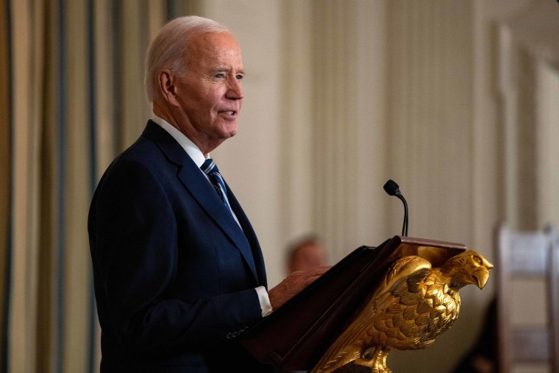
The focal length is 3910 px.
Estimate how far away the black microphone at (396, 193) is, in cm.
671.7
